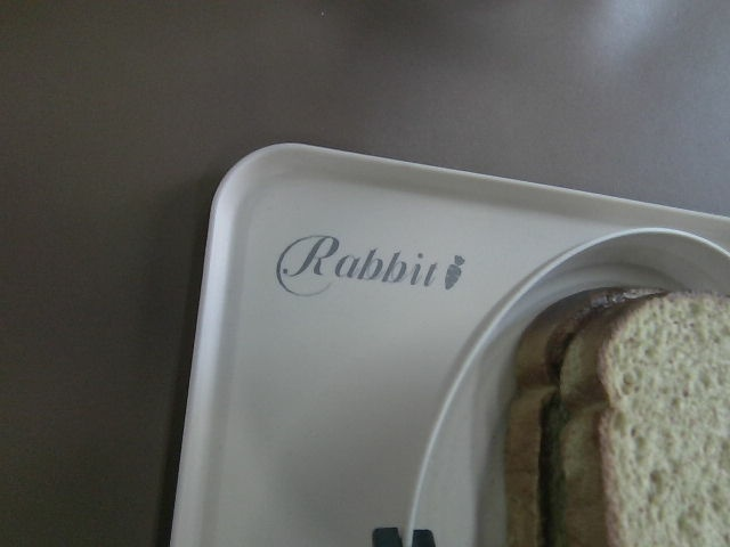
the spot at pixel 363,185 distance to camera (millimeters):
245
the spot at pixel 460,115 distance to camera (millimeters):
266
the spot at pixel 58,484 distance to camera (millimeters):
198
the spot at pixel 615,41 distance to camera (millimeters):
299
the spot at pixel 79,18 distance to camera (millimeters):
224
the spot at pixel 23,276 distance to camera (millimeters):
205
